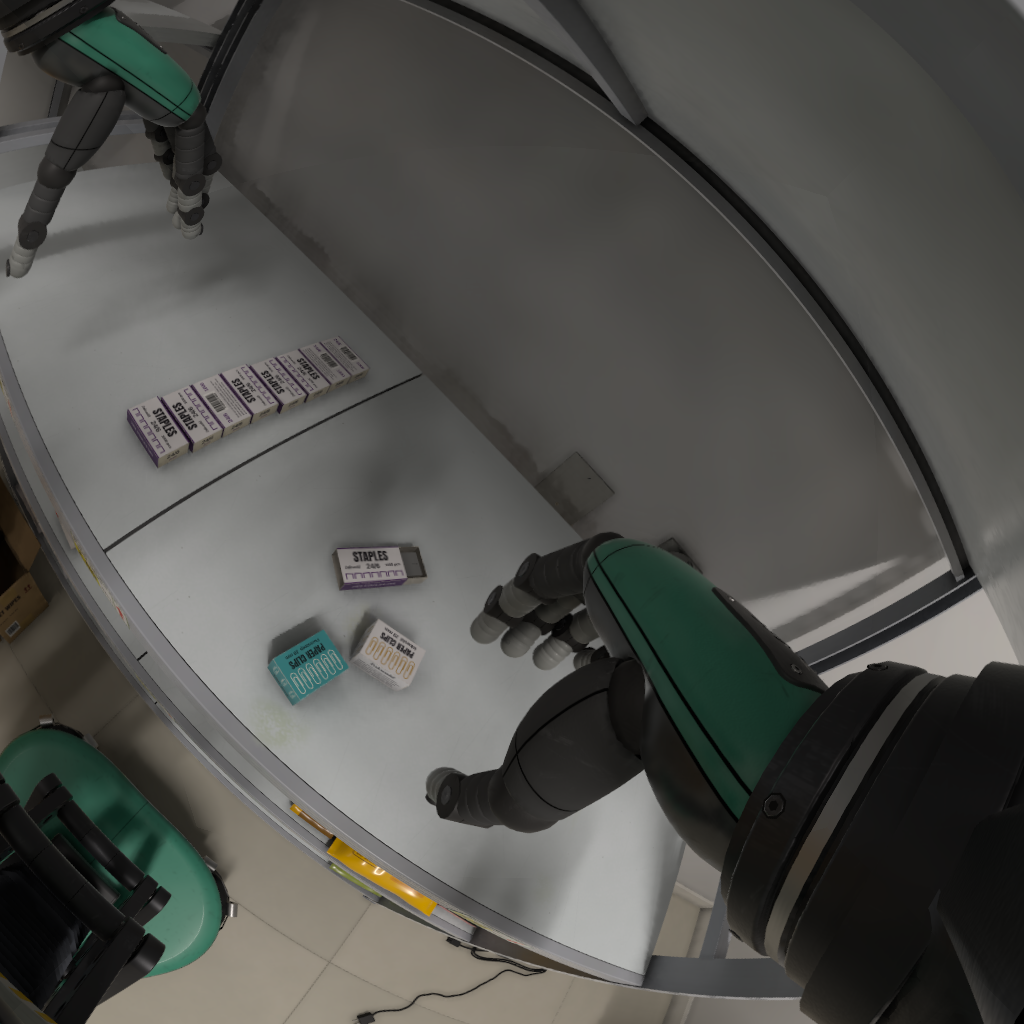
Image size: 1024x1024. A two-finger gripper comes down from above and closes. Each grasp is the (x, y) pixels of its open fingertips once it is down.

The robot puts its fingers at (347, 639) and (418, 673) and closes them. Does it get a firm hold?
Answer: Yes

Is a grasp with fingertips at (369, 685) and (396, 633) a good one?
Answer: Yes

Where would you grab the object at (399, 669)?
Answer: [[379, 616], [389, 702]]

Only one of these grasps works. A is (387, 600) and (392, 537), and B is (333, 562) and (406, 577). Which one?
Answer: A

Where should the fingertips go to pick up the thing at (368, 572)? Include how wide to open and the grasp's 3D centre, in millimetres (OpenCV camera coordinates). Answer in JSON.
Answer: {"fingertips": [[372, 543], [387, 597]], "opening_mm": 59, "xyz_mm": [-132, 57, 449]}

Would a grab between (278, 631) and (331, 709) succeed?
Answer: Yes

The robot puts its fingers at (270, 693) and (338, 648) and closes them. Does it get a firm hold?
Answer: Yes

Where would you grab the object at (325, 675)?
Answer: [[285, 640], [325, 700]]

